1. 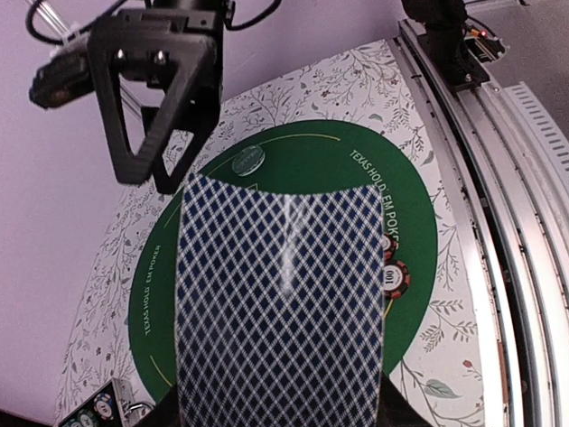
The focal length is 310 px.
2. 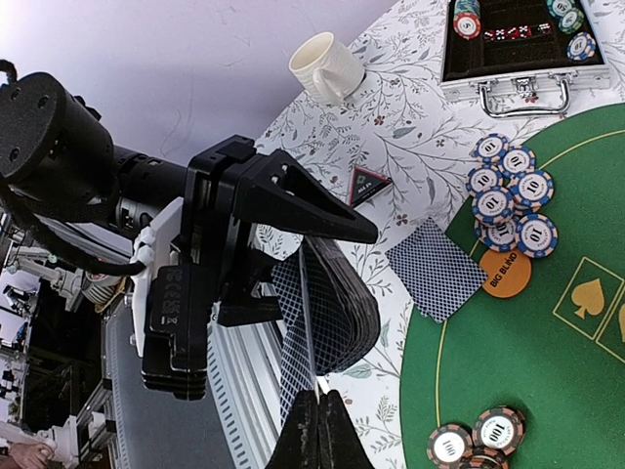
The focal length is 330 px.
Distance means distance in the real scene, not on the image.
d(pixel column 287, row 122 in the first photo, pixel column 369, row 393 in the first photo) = 51.2 centimetres
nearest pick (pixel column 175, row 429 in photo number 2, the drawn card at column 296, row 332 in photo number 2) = The drawn card at column 296, row 332 in photo number 2
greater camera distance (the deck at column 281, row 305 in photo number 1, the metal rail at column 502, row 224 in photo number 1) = The metal rail
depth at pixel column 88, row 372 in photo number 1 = 42.3 centimetres
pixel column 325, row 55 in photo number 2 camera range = 44.3 centimetres
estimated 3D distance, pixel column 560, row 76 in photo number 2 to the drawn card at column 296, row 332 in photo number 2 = 35.2 centimetres
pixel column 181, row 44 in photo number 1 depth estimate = 12.3 centimetres
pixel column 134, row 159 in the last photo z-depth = 18.1 centimetres
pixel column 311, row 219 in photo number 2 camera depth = 16.3 centimetres
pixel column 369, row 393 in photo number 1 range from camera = 6.2 centimetres
